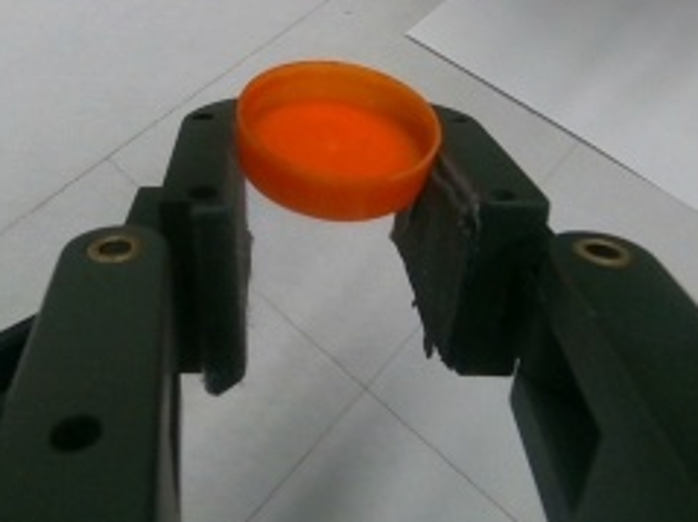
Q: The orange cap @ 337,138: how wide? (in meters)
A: 0.031 meters
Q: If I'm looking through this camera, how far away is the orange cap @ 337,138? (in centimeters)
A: 10.2 centimeters
